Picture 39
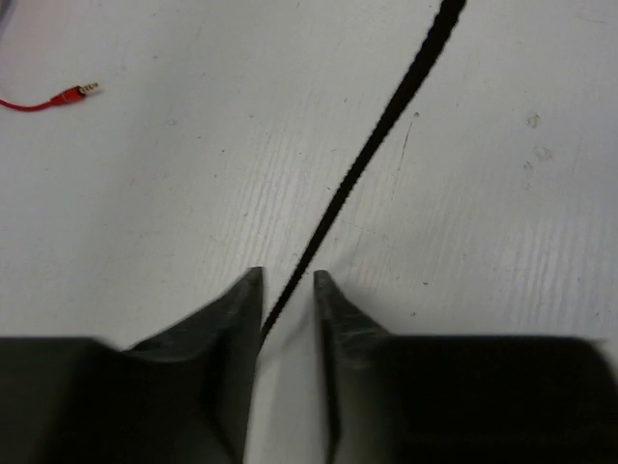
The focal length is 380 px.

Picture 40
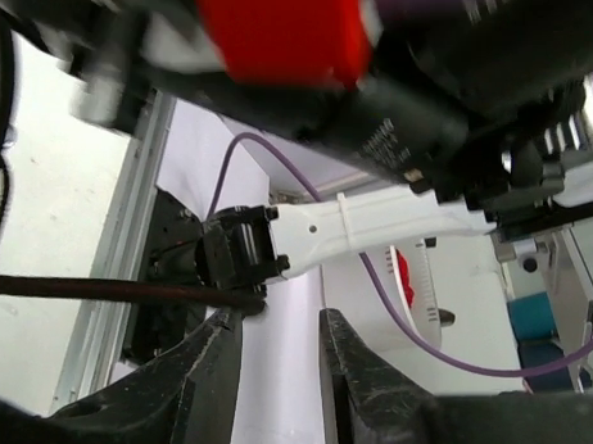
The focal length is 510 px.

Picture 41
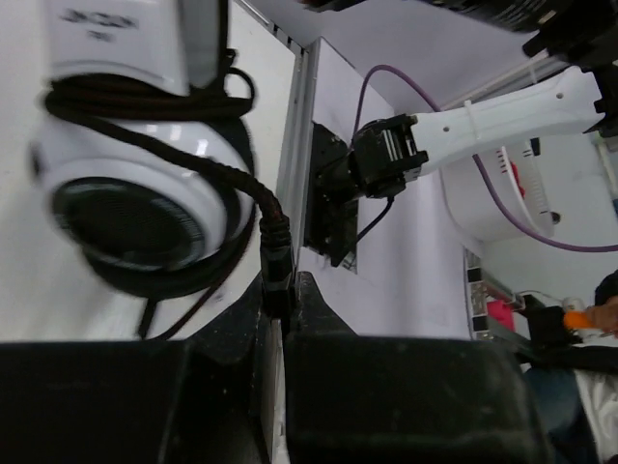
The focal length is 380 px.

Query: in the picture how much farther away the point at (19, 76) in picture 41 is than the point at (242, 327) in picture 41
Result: 8.5 inches
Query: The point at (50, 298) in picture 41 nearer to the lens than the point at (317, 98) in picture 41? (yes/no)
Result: yes
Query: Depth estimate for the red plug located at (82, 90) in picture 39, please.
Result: 9.2 inches
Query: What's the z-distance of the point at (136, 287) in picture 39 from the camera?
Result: 7.9 inches
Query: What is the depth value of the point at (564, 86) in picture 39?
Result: 6.2 inches
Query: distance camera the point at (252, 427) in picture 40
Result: 23.7 inches
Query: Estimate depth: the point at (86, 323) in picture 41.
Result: 11.4 inches
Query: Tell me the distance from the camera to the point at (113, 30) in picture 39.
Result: 9.5 inches
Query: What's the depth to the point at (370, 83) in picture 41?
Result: 29.1 inches
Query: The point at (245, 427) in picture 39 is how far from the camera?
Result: 4.4 inches
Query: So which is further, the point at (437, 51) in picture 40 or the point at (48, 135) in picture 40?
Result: the point at (48, 135) in picture 40
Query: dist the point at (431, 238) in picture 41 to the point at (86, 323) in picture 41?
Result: 24.9 inches
